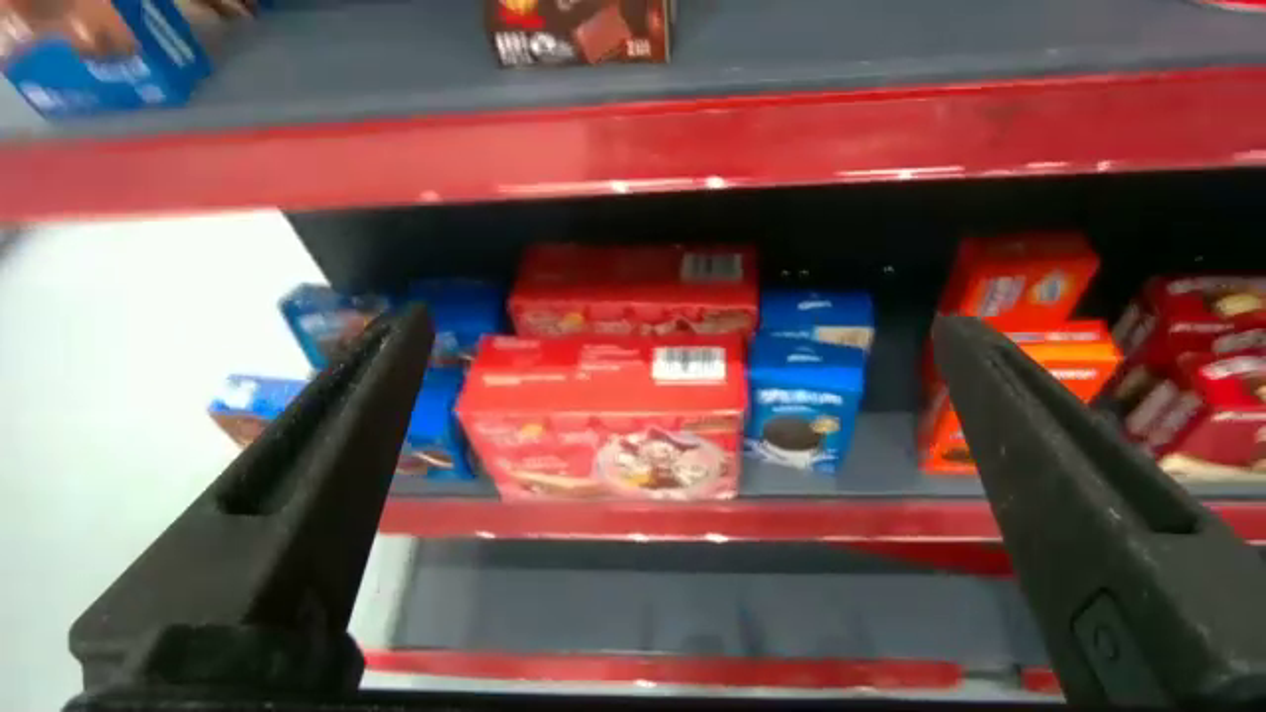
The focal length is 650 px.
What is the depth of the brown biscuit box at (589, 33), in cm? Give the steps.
Physical size ≈ 9.1 cm
Endpoints: (489, 33), (669, 33)
Size in pixels = 669 - 489 = 180 px
Distance = focal length * physical size / size in pixels = 650 * 9.1 / 180 = 32.9 cm
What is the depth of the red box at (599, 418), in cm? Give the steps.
Physical size ≈ 23.9 cm
Endpoints: (459, 418), (742, 418)
Size in pixels = 742 - 459 = 283 px
Distance = focal length * physical size / size in pixels = 650 * 23.9 / 283 = 54.9 cm
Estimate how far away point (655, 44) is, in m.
0.312
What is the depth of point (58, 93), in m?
0.346
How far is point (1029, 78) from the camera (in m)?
0.286
